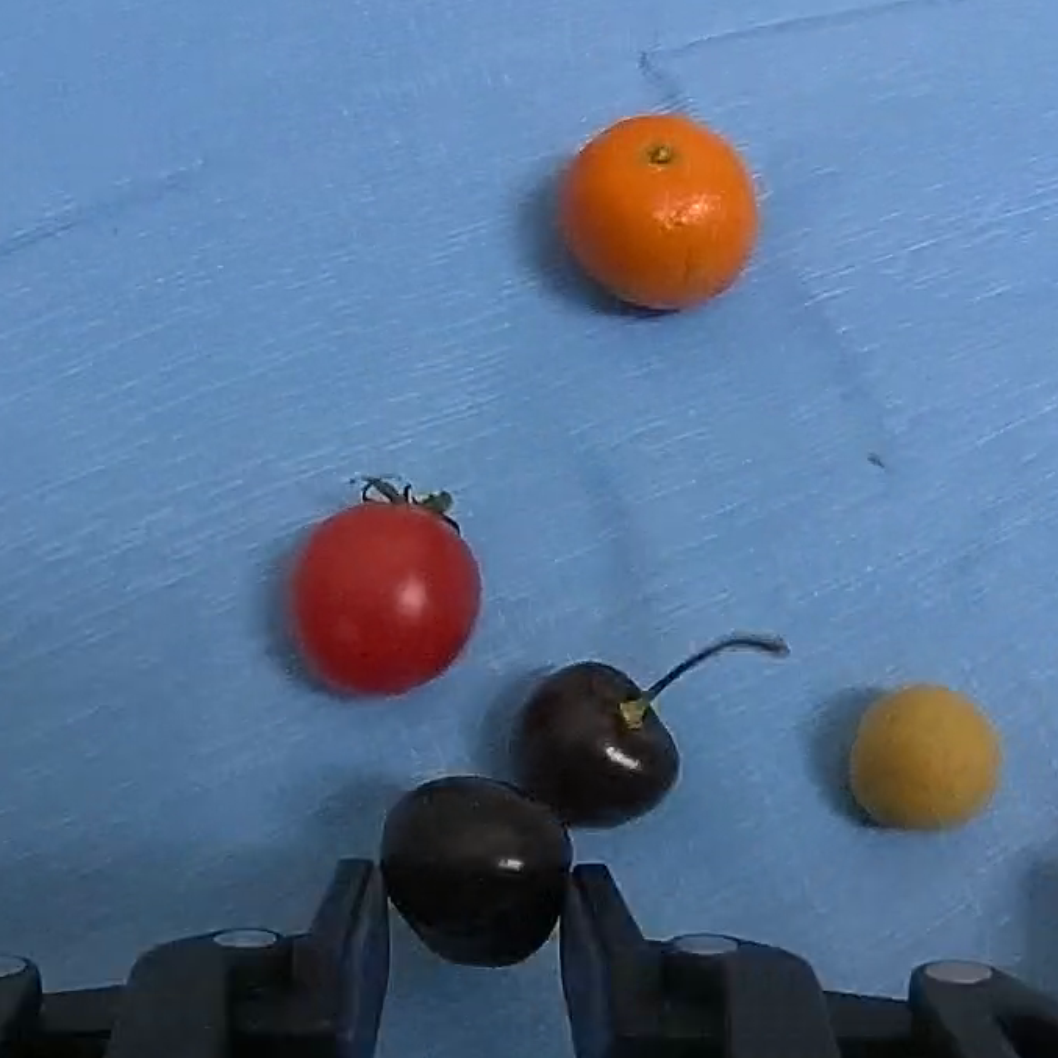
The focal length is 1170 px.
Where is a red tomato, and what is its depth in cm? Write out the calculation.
Position in the image: (383, 597)
Edges: (285, 586), (482, 586)
Apparent span = 482 - 285 = 197 px
Actual span ≈ 3.1 cm
Depth = focal length · actual span / apparent span = 1170 · 3.1 / 197 = 18.4 cm
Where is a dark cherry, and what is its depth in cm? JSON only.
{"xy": [475, 872], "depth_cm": 14.3}
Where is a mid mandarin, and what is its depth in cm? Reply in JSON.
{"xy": [658, 210], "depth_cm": 20.0}
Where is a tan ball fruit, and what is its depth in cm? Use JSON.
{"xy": [922, 758], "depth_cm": 18.0}
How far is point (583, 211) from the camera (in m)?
0.21
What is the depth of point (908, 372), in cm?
21.8
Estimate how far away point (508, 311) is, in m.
0.21
